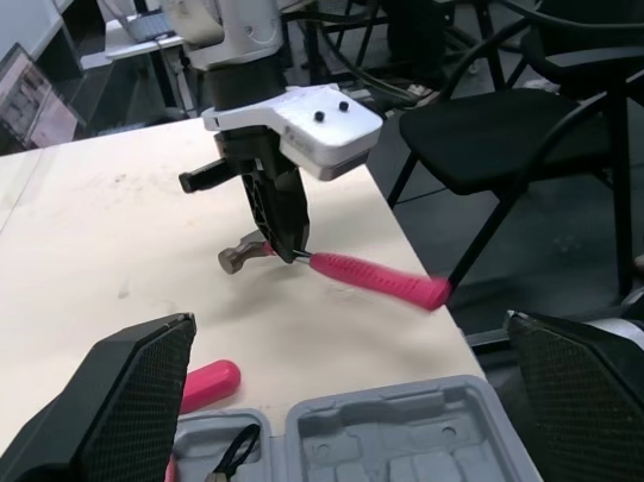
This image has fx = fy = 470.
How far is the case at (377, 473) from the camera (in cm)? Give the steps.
Physical size: about 18.7 cm
Edge pixels: (177, 473), (537, 473)
Apparent size = 537 - 177 = 360 px
Depth = focal length * physical size / apparent size = 470 * 18.7 / 360 = 24.4 cm
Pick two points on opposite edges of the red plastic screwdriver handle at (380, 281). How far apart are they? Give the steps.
Physical size: about 9.9 cm
Edge pixels: (309, 264), (447, 297)
Apparent size = sqrt((447 - 309)^2 + (297 - 264)^2) = 142 px
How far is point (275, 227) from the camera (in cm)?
31.8
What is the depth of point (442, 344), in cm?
30.5
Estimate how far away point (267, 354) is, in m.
0.319
